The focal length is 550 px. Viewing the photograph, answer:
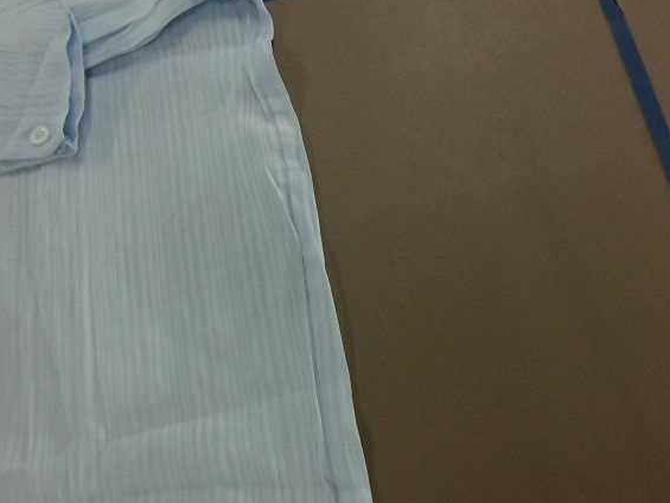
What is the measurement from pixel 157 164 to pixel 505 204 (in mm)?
194

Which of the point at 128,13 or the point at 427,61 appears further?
the point at 128,13

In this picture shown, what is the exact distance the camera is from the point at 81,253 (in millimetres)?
306

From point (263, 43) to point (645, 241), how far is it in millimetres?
233

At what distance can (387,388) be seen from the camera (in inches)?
10.17

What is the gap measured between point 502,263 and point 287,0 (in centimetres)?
20.9

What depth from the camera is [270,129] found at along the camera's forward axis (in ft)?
1.012

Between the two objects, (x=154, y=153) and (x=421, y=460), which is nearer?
(x=421, y=460)

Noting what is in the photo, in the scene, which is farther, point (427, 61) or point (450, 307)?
point (427, 61)

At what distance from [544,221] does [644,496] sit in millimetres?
127

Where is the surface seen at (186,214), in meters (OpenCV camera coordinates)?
(-0.082, -0.021, 0.303)

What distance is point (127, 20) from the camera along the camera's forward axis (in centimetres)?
34.7

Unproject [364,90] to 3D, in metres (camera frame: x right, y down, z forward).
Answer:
(0.017, -0.091, 0.309)

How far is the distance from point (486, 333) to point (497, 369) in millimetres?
17

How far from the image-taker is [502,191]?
27.7 centimetres

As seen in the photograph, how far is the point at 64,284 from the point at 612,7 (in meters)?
0.338

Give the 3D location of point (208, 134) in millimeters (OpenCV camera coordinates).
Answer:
(-73, -67, 316)

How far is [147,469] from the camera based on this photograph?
264 millimetres

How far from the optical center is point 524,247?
26.7 centimetres

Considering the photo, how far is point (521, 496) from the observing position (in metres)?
0.236

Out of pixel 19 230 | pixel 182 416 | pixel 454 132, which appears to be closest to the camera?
pixel 182 416

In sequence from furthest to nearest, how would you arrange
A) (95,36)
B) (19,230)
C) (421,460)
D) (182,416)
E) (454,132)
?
(95,36), (19,230), (454,132), (182,416), (421,460)

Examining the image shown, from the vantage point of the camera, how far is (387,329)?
0.875ft
